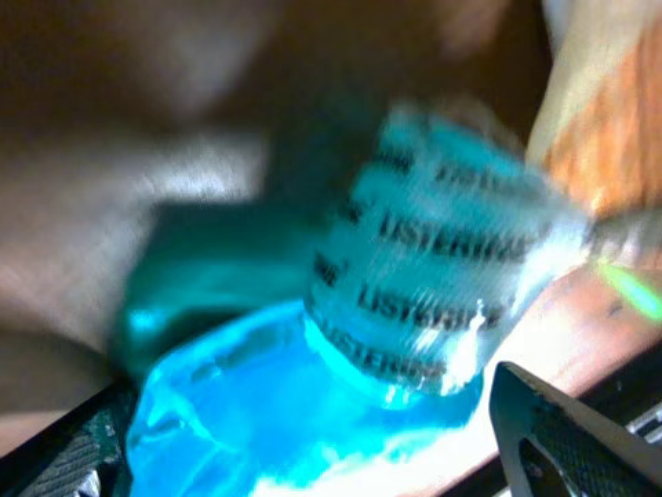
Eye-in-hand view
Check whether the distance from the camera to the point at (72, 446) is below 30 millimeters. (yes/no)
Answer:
no
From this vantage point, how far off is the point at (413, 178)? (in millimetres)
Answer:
71 millimeters
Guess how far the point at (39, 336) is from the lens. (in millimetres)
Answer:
74 millimeters
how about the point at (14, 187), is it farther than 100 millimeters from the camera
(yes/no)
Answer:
no
